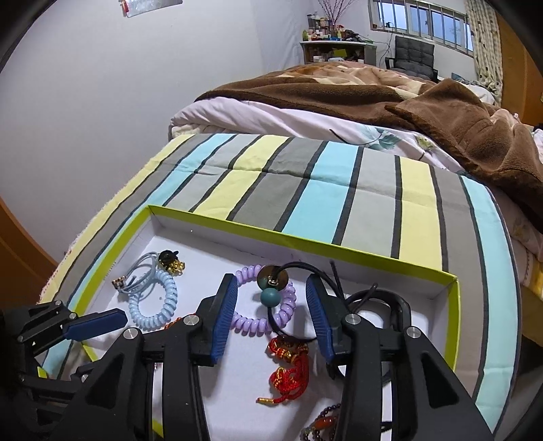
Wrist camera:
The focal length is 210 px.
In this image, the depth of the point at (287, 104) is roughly 20 inches.
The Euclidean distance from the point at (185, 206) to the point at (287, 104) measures 17 inches.
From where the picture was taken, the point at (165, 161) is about 13 inches away.
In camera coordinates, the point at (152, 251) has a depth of 8 inches.
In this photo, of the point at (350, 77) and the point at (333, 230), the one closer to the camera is the point at (333, 230).
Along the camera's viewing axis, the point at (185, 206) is 9 inches out.
